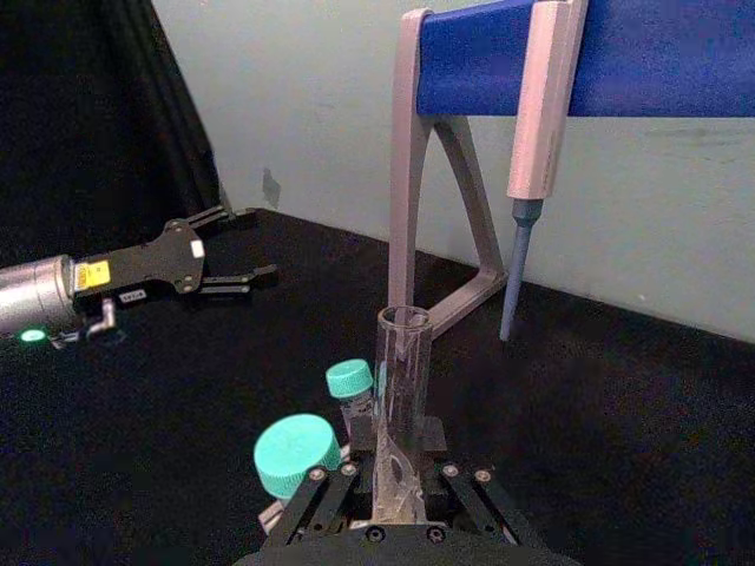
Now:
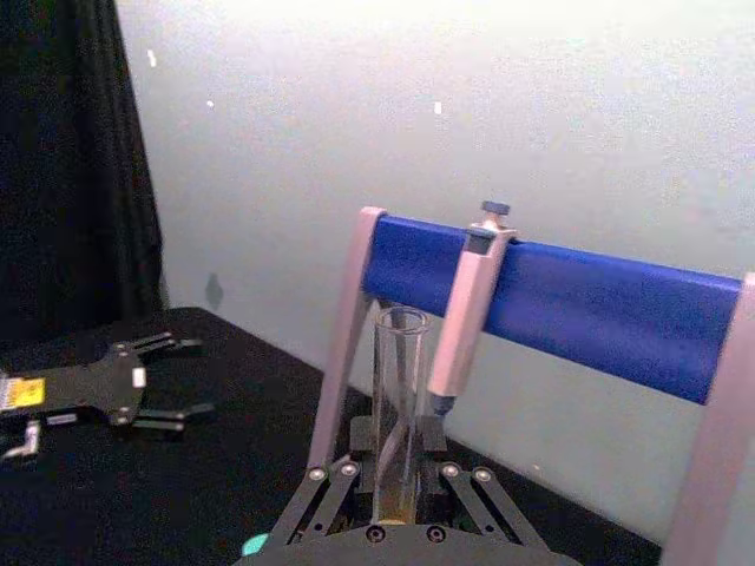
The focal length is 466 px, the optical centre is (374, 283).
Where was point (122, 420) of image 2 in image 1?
[187, 288]
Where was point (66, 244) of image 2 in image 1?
[123, 165]
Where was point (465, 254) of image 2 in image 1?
[538, 5]
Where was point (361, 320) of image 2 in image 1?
[421, 153]
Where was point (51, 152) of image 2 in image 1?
[85, 70]
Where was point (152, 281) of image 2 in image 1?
[211, 191]
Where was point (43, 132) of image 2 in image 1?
[71, 49]
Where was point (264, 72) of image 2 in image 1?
out of view
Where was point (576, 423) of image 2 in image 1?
[689, 238]
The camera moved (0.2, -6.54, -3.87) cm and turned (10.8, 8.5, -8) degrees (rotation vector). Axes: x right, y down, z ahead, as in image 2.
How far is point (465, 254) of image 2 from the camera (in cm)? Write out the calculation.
Same point in image 1: (538, 5)
Lens distortion: small
Corrected for the turn = (538, 5) rotated by (-10.8, -8.5, 8) degrees = (480, 139)
Disparity in y = 139 - 254 = -115 px
Pixels from centre = 139 - 283 = -144 px
Depth = (focal length × move down - pixels from centre × move ahead) / disparity = (466 × (-6.54) - (-144) × (-3.87)) / (-115) = (-3047.64 - 557.28) / (-115) = -3604.92 / (-115) = 31.3 cm
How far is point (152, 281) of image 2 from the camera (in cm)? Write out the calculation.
Same point in image 1: (211, 191)
Lens distortion: small
Corrected for the turn = (211, 191) rotated by (-10.8, -8.5, 8) degrees = (143, 249)
Disparity in y = 249 - 281 = -32 px
Pixels from centre = 249 - 283 = -34 px
Depth = (focal length × move down - pixels from centre × move ahead) / disparity = (466 × (-6.54) - (-34) × (-3.87)) / (-32) = (-3047.64 - 131.58) / (-32) = -3179.22 / (-32) = 99.4 cm
